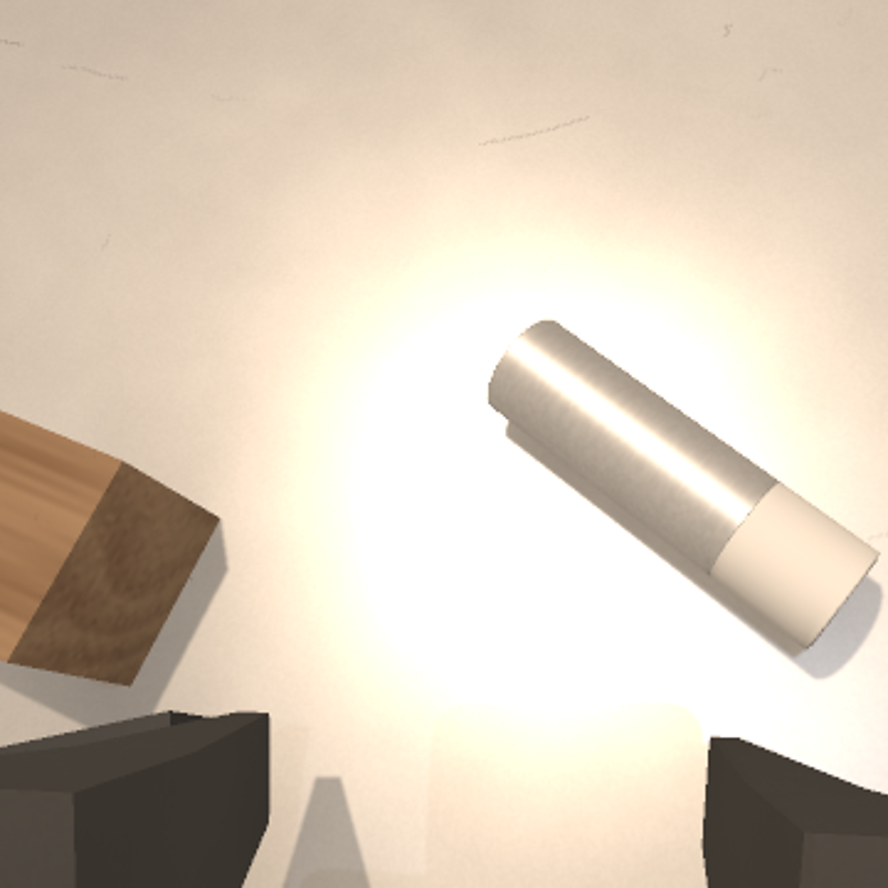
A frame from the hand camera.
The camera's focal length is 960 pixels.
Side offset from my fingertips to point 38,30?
It comes to 11 cm to the left.

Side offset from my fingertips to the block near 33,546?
It comes to 7 cm to the left.

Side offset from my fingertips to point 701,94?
It comes to 4 cm to the right.

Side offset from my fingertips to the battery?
It comes to 3 cm to the right.

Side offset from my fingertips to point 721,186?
It comes to 4 cm to the right.

